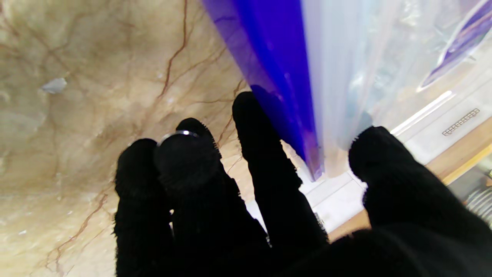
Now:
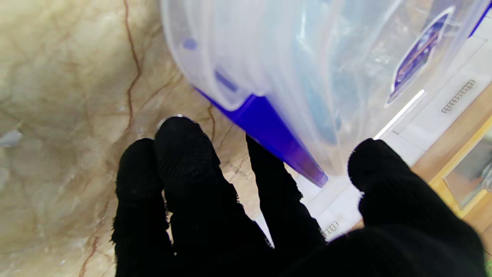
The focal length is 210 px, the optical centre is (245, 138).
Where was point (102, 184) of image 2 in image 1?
[123, 144]
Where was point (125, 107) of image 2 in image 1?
[163, 75]
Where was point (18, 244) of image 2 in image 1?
[35, 188]
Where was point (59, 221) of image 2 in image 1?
[77, 173]
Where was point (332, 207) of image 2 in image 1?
[321, 206]
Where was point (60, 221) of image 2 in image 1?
[78, 173]
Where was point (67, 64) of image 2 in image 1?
[124, 23]
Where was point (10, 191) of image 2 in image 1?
[42, 135]
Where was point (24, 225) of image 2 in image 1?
[46, 170]
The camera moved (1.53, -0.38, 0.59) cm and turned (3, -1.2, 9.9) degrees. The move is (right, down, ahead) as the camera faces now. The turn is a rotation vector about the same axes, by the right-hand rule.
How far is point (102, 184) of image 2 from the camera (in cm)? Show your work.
In image 1: (123, 144)
Lens distortion: small
Without the rotation = (123, 144) rotated by (-3, 1.2, -9.9) degrees = (132, 175)
Shift in x = 132 - 102 = 30 px
Pixels from centre = 132 - 245 = -113 px
Depth = (focal length * move right - pixels from centre * move ahead) / shift = (210 * 1.53 - (-113) * 0.59) / 30 = (321.3 - (-66.67)) / 30 = 387.97 / 30 = 12.9 cm
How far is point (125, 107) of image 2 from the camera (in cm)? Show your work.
In image 1: (163, 75)
Lens distortion: small
Without the rotation = (163, 75) rotated by (-3, 1.2, -9.9) degrees = (161, 101)
Shift in x = 161 - 125 = 36 px
Pixels from centre = 161 - 245 = -84 px
Depth = (focal length * move right - pixels from centre * move ahead) / shift = (210 * 1.53 - (-84) * 0.59) / 36 = (321.3 - (-49.56)) / 36 = 370.86 / 36 = 10.3 cm
